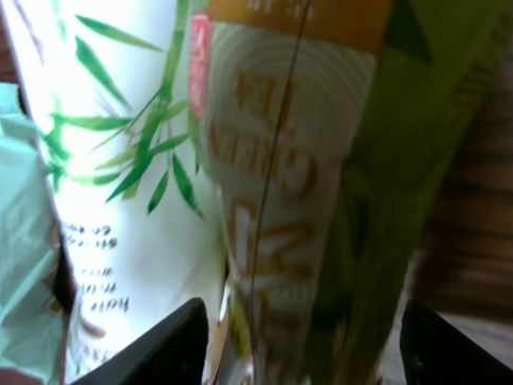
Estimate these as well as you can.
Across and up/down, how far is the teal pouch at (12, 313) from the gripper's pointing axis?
It's 4.5 inches left and 1.2 inches down in the gripper's frame.
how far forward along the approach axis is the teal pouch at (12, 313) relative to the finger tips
Estimated 1.2 inches.
